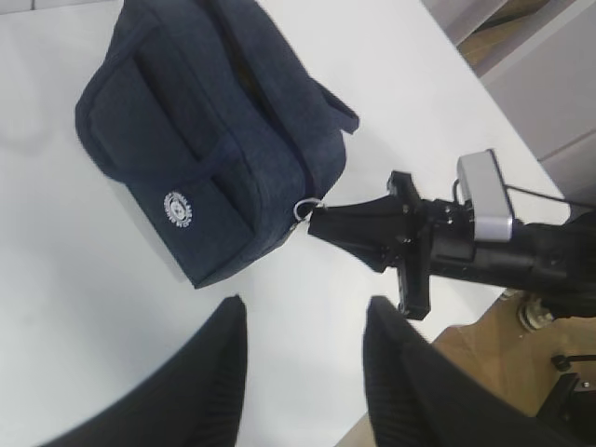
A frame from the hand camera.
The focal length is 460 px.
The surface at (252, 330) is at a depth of 43 centimetres.
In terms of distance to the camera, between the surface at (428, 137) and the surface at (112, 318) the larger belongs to the surface at (428, 137).
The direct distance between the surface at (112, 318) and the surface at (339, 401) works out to 23 centimetres.
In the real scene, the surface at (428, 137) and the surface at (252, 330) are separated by 41 centimetres, point to point.
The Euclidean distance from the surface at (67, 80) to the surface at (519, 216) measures 64 centimetres.
